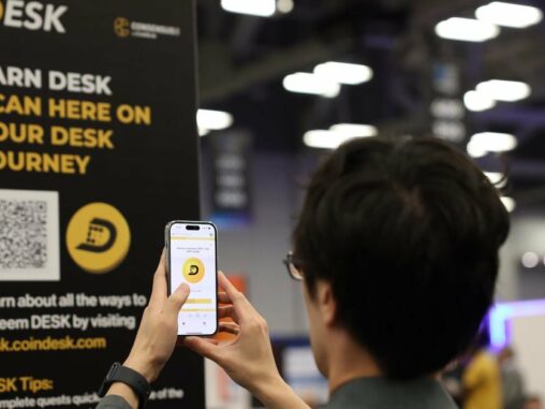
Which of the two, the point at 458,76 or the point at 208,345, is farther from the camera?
the point at 458,76

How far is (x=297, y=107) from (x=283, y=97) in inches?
13.4

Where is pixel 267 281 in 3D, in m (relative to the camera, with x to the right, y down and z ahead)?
(-0.09, 1.37, 18.95)

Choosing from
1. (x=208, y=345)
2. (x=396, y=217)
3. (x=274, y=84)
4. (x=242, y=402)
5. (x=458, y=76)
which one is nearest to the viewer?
(x=396, y=217)

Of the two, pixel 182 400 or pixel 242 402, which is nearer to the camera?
pixel 182 400

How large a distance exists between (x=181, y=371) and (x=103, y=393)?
2.93 feet

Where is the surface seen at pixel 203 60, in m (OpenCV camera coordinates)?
(-0.92, -1.92, 14.25)

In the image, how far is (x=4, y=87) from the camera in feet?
7.89

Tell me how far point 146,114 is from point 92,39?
0.22 m

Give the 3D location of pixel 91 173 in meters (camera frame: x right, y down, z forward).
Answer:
(-0.42, -0.07, 2.48)

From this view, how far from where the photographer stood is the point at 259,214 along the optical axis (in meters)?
19.1

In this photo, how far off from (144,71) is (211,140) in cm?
1177

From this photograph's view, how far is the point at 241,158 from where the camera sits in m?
14.5

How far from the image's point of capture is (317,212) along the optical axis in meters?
1.25

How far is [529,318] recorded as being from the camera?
11.4m

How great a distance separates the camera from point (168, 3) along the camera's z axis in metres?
2.67

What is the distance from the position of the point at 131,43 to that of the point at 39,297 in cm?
66

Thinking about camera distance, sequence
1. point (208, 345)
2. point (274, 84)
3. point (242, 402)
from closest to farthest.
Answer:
point (208, 345)
point (242, 402)
point (274, 84)

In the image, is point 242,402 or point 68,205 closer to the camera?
point 68,205

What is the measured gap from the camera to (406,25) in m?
11.0

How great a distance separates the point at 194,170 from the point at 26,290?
1.70 feet

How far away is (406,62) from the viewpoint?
13707mm

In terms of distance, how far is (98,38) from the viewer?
254cm
